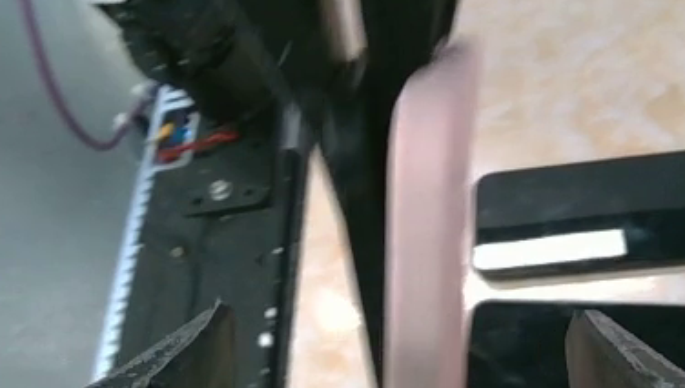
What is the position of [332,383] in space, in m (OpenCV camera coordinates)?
(-0.005, 0.113, 0.469)

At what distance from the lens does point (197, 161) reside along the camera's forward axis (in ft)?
1.96

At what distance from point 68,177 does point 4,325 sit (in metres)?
0.13

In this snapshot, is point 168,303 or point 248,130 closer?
point 168,303

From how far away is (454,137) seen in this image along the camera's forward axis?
15.1 centimetres

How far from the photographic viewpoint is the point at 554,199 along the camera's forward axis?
0.46 meters

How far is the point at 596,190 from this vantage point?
1.490 feet

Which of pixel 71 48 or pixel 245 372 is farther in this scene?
pixel 71 48

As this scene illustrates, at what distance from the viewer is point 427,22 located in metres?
0.17

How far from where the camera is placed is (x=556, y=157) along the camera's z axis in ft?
1.59

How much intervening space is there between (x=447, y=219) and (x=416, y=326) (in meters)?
0.02

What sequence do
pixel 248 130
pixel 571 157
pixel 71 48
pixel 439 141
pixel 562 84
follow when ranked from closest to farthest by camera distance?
pixel 439 141
pixel 571 157
pixel 562 84
pixel 248 130
pixel 71 48

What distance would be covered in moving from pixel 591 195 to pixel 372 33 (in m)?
0.32

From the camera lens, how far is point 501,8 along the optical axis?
56.8 centimetres

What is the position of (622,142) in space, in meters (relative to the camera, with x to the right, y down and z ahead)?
(0.172, -0.031, 0.471)

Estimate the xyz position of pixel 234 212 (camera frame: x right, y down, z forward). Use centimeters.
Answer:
(-7.4, 1.3, 56.2)

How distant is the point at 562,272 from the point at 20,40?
1.885 ft

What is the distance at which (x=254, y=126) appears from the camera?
0.59 meters

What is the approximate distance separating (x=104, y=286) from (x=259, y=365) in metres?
0.15

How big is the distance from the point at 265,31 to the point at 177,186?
1.434ft

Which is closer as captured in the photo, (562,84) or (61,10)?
(562,84)

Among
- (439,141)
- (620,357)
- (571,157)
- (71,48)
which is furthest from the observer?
(71,48)

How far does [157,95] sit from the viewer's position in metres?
0.66
